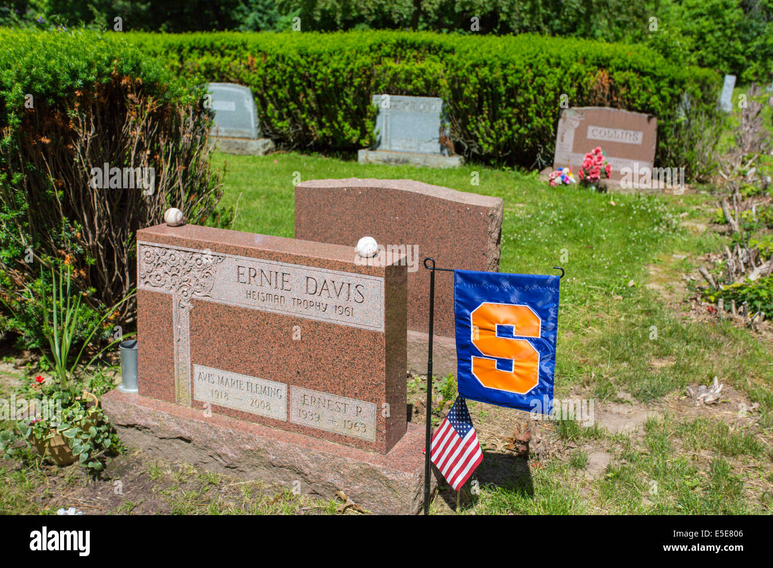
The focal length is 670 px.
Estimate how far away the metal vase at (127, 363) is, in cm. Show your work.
Opposite edges: (128, 340), (127, 392)
Actual size ≈ 37.4 cm
Apparent size = √((128 − 127)² + (392 − 340)²) = 52 px
Depth = focal length × actual size ÷ apparent size = 670 × 37.4 ÷ 52 = 481.9 cm
